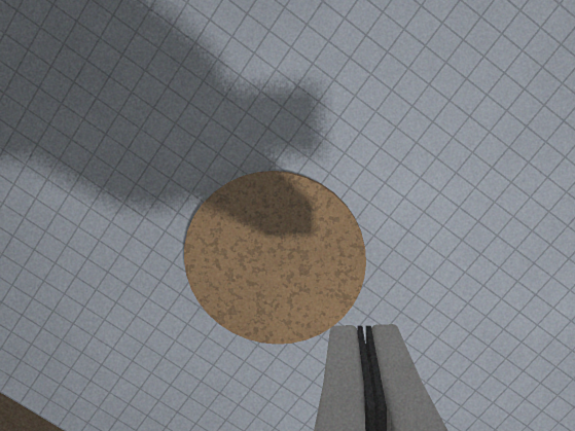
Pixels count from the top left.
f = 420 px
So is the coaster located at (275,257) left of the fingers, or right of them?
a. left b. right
a. left
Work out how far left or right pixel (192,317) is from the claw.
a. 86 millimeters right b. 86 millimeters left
b. 86 millimeters left
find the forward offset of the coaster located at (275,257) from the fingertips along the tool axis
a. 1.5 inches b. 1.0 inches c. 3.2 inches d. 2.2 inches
c. 3.2 inches
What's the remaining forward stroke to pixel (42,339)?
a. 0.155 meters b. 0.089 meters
b. 0.089 meters
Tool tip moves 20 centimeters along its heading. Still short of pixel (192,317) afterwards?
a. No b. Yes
a. No
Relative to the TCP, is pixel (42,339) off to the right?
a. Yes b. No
b. No
